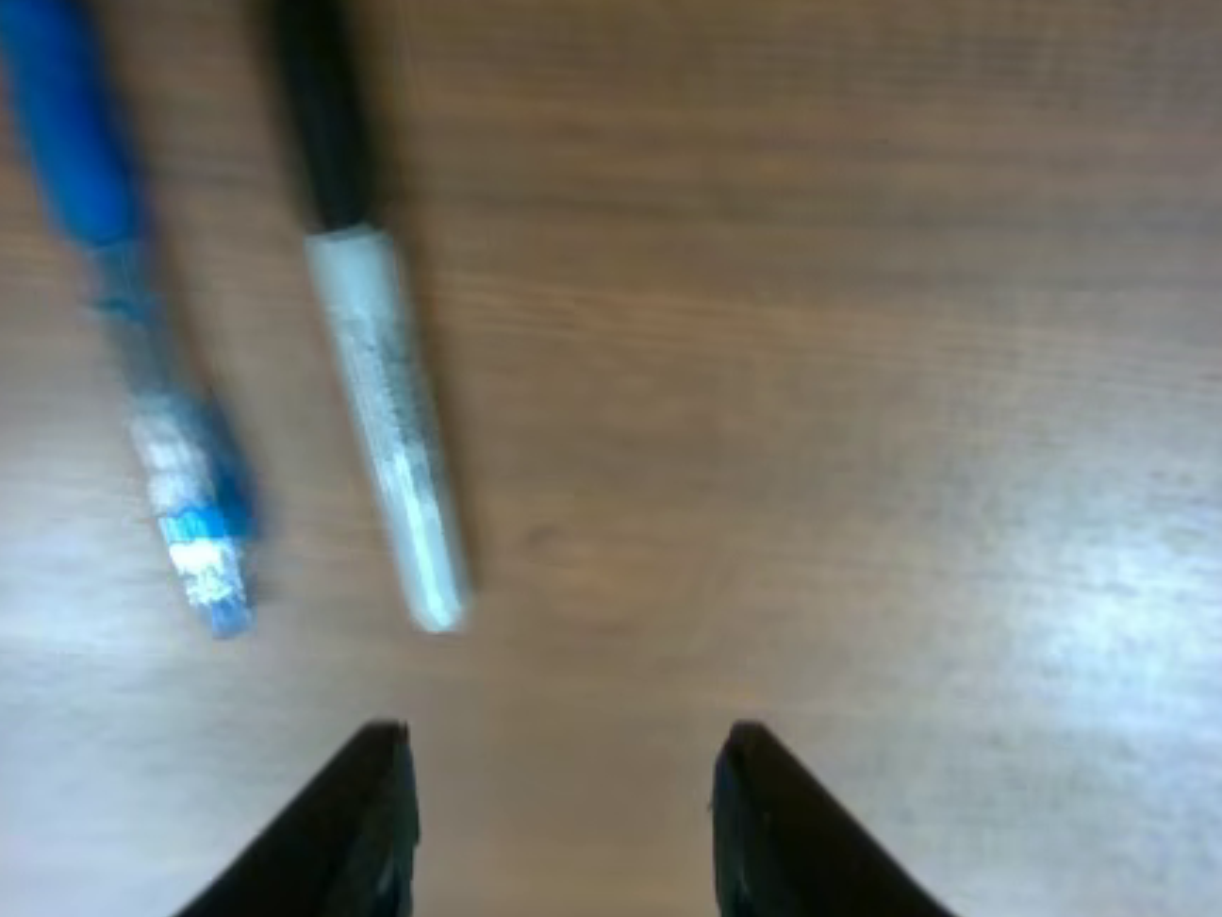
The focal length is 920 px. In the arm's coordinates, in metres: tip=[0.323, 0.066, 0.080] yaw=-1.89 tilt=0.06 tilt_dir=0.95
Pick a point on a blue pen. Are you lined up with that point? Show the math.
Blue pen: pixel (43, 32)
Where the gripper would land: (599, 413)
Gap right in the image: about -0.089 m
Gap up in the image: about 0.069 m
Image right, in the arm's axes = (cos(yaw), sin(yaw)) = (cos(-1.89), sin(-1.89)) = (-0.314, -0.949)
Image up, in the arm's axes = (-sin(yaw), cos(yaw)) = (0.949, -0.314)
Move = gap right * image right + gap up * image up = -0.089 * (-0.314, -0.949) + 0.069 * (0.949, -0.314) = (0.093, 0.063) m
Target = tip + move = (0.323, 0.066) + (0.093, 0.063) = (0.416, 0.129) m
Length of the move = sqrt(0.093^2 + 0.063^2) = 0.112 m
Lined up (within 0.02 m)? 0.112 >= 0.02, so no
